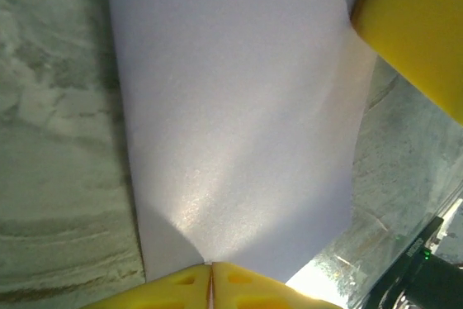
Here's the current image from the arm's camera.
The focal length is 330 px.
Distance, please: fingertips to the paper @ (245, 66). approximately 6 centimeters
